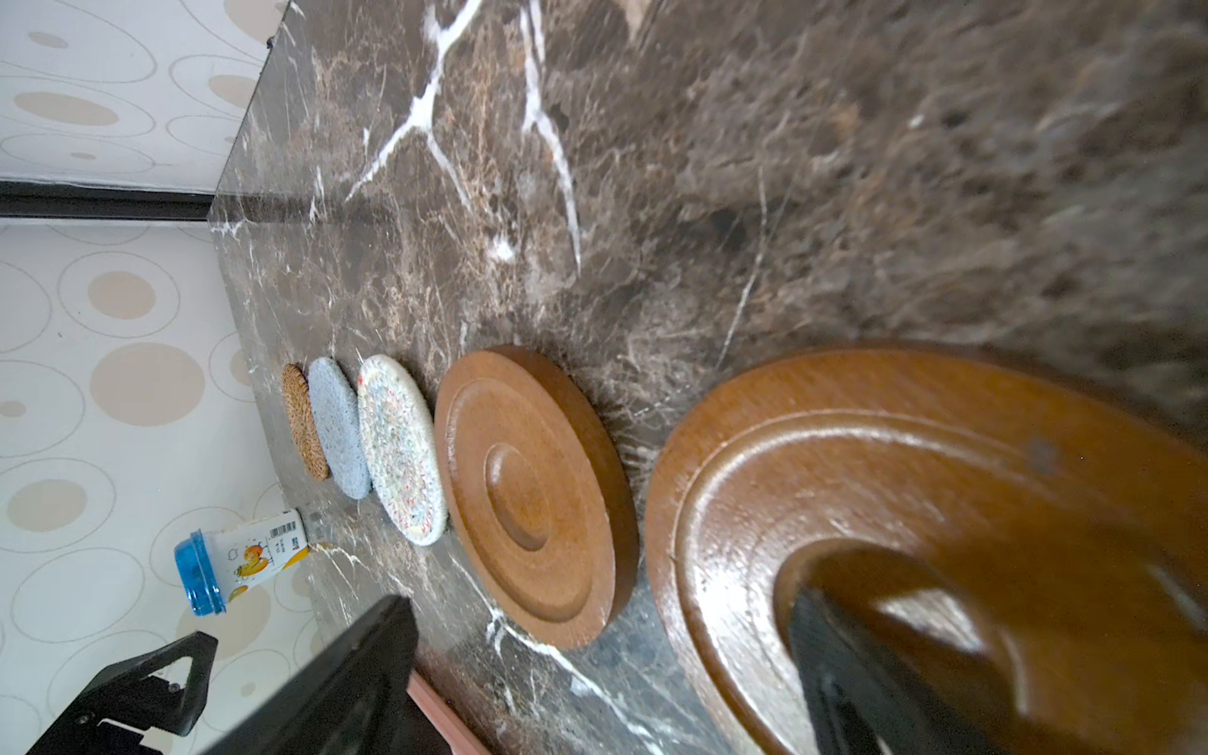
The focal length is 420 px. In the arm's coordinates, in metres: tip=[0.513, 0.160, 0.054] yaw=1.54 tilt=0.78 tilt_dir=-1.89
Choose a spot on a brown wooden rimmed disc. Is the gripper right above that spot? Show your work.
Brown wooden rimmed disc: pixel (543, 517)
Spot straight below the gripper: (665, 557)
Offset right in the image ≈ -0.058 m
Offset up in the image ≈ -0.016 m (measured parallel to the ground, though from here the point appears above the landing spot)
Image right, in the arm's axes = (cos(yaw), sin(yaw)) = (cos(1.54), sin(1.54)) = (0.031, 1.000)
Image up, in the arm's axes = (-sin(yaw), cos(yaw)) = (-1.000, 0.031)
Move = offset right × image right + offset up × image up = -0.058 × (0.031, 1.000) + (-0.016) × (-1.000, 0.031) = (0.014, -0.058) m
Goal = tip + move = (0.513, 0.160) + (0.014, -0.058) = (0.527, 0.102) m
Length of the move = √(0.014² + (-0.058)²) = 0.060 m
Lined up (within 0.02 m)? 0.060 ≥ 0.02, so no
